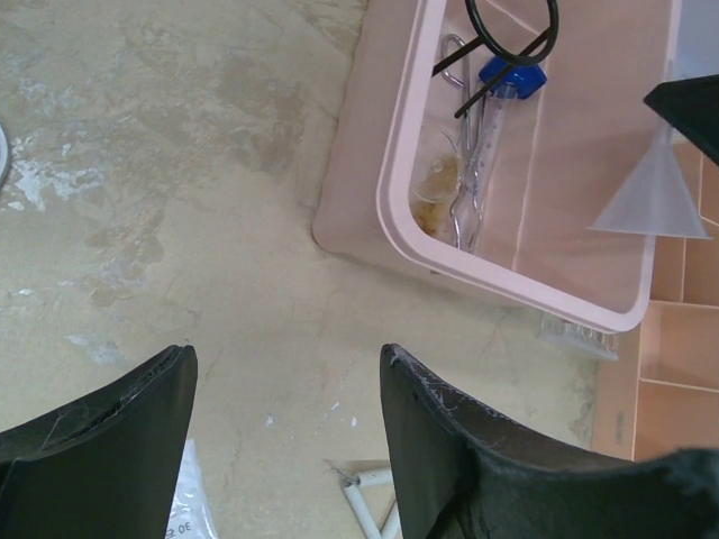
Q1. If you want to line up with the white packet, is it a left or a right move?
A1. left

